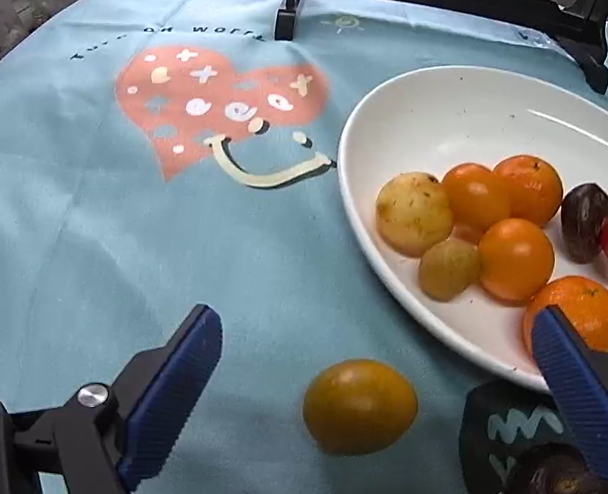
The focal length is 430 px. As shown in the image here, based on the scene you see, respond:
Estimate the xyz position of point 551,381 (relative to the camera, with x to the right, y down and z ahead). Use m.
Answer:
(0.061, 0.037, 0.093)

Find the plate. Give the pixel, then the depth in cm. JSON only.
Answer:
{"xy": [444, 110], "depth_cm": 28.1}

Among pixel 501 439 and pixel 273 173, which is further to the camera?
pixel 273 173

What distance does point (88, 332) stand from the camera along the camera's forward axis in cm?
17.7

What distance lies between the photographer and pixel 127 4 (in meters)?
0.371

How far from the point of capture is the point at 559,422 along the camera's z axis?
0.160m

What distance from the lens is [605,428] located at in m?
0.063

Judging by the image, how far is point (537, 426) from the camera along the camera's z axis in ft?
0.529

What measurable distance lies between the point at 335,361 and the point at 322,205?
87mm

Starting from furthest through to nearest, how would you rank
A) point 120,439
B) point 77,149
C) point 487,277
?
point 77,149 > point 487,277 > point 120,439

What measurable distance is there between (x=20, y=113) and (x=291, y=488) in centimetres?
28.8

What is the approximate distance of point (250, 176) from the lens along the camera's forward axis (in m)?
0.239

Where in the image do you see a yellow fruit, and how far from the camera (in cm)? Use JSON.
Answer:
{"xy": [360, 406], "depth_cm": 13.9}

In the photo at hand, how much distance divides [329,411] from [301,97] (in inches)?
8.73

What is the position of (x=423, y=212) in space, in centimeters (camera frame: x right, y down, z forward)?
(5.4, -1.5, 18.7)

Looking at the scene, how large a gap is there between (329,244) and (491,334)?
9.0 cm

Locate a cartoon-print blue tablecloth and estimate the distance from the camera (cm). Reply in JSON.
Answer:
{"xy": [95, 250], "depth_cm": 20.1}

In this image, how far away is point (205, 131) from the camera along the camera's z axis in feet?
0.848

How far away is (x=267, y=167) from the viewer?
243mm

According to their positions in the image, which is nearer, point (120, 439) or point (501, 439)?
point (120, 439)
